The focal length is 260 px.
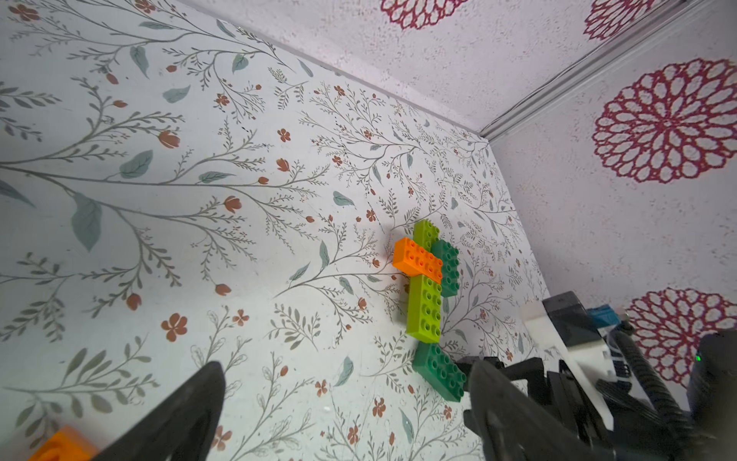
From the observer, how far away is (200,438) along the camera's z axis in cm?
8.1

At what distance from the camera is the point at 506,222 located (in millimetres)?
586

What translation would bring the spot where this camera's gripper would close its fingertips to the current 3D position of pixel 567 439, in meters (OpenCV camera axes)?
(0.050, -0.005, -0.036)

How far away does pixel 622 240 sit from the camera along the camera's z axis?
541 millimetres

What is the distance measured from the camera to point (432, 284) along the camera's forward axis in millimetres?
308

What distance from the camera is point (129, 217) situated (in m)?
0.194

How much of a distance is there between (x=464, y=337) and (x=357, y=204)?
0.232 metres

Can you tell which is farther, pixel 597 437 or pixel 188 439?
pixel 597 437

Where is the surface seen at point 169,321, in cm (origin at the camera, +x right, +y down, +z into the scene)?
(-13.1, 6.3, 18.6)

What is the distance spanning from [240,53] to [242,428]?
1.181 ft

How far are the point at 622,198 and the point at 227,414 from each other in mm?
777

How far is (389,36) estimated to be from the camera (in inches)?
17.25

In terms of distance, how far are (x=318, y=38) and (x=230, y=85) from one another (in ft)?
0.660

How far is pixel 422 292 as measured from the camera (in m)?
0.295

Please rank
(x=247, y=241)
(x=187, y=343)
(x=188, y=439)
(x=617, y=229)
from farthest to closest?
1. (x=617, y=229)
2. (x=247, y=241)
3. (x=187, y=343)
4. (x=188, y=439)

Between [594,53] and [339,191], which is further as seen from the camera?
[594,53]

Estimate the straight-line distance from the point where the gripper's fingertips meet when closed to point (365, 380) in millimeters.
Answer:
186

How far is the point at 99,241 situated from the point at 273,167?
15.3cm

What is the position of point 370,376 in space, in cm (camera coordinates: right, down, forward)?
(2.1, 14.1, 26.1)

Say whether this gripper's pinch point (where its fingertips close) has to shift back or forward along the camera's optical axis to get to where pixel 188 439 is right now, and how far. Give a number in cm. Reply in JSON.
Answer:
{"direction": "back", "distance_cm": 1.8}

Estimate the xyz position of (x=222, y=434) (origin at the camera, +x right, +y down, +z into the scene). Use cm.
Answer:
(-9.0, 13.6, 18.1)

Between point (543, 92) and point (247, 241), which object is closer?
point (247, 241)

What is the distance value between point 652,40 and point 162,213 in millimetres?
863

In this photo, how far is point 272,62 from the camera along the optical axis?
1.097 ft

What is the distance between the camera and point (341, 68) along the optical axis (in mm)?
449

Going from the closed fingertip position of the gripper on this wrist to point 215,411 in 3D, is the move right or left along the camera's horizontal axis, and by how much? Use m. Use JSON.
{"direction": "left", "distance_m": 0.047}

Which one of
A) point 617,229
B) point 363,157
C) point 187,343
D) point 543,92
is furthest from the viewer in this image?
point 543,92
